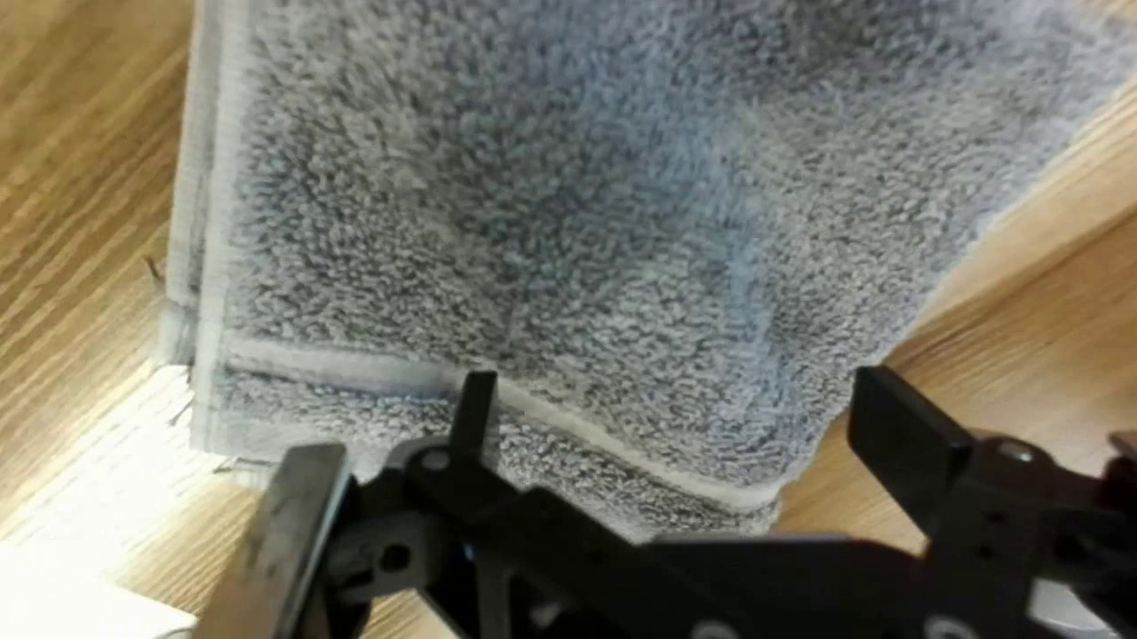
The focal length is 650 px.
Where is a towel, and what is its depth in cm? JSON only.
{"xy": [637, 202], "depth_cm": 14.5}
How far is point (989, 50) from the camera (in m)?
0.136
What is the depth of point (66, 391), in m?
0.160
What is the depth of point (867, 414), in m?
0.148
